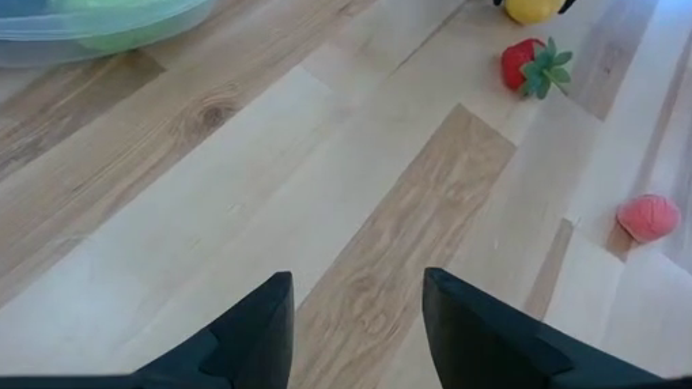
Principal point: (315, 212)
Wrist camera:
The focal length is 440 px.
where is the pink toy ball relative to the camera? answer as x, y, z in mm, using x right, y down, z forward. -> 193, 2, 253
